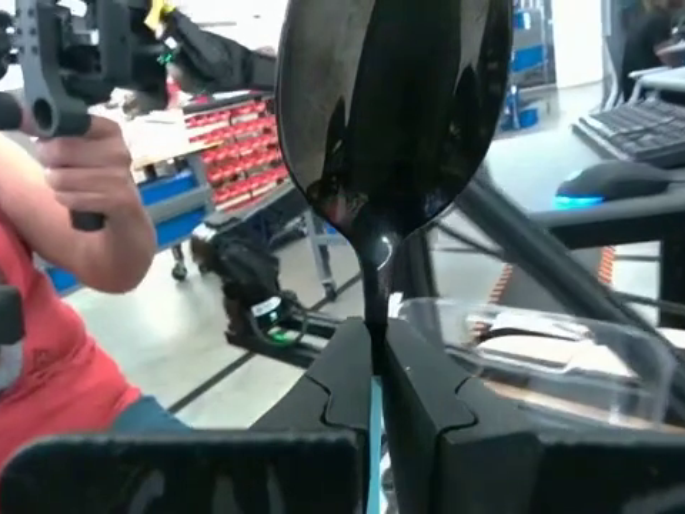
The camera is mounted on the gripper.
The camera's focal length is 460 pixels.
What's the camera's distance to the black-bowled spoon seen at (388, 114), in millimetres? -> 95
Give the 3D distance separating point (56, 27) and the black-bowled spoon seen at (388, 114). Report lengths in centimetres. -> 36
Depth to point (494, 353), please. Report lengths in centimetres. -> 41
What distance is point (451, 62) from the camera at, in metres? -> 0.09
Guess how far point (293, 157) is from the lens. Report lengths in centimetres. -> 9
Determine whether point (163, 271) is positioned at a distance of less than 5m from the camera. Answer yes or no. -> yes
